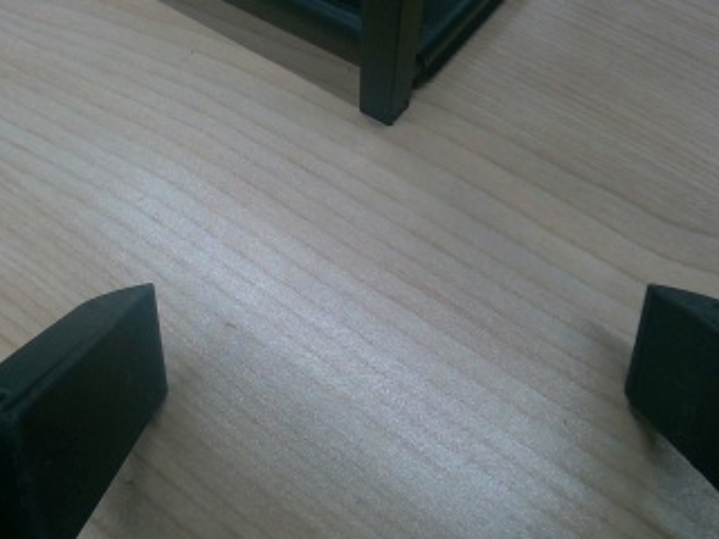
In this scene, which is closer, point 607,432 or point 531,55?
point 607,432

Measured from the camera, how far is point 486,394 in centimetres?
10.5

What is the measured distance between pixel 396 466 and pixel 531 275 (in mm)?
55

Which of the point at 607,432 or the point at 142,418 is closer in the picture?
the point at 142,418

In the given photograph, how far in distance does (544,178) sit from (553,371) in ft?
0.17

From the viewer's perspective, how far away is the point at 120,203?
0.13 metres

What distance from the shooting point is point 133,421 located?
0.252 ft

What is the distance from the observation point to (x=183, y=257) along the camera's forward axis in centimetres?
12.0

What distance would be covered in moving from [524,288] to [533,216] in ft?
0.07

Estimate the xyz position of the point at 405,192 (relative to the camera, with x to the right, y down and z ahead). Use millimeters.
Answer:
(12, -20, 129)

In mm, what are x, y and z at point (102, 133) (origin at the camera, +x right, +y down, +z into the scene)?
(-74, -39, 139)

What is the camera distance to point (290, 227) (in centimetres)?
12.4

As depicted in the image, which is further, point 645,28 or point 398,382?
point 645,28

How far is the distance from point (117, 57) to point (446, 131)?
0.349 feet

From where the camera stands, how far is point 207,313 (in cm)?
11.4

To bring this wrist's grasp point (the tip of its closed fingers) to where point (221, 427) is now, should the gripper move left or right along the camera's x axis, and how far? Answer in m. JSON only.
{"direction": "left", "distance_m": 0.036}

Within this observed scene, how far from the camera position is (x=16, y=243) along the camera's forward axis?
0.401 feet

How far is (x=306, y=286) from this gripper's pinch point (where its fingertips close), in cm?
2.0

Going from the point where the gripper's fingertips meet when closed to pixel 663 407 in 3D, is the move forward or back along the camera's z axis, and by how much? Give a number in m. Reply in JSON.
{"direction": "back", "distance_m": 0.032}

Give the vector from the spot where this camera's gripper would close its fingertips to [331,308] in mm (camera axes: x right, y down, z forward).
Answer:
(-14, 3, 2)

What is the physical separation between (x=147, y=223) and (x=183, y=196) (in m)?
0.01

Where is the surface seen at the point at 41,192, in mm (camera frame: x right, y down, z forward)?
(-86, -21, 130)

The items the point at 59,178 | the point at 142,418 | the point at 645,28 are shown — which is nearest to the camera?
the point at 142,418

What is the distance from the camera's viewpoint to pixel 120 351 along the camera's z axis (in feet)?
0.24

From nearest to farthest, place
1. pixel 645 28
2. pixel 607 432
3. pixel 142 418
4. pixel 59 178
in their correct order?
pixel 142 418 < pixel 607 432 < pixel 59 178 < pixel 645 28

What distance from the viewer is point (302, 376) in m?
0.11
